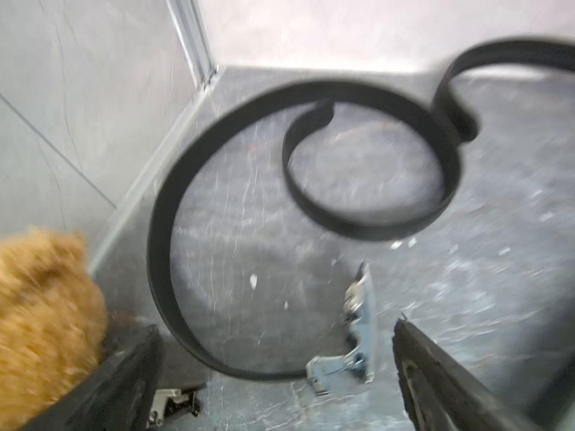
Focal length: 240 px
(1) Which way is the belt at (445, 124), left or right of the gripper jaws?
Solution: right
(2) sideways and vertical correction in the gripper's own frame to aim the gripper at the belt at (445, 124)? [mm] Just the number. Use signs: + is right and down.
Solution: [175, -47]
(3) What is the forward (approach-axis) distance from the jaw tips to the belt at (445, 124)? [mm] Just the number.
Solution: 200
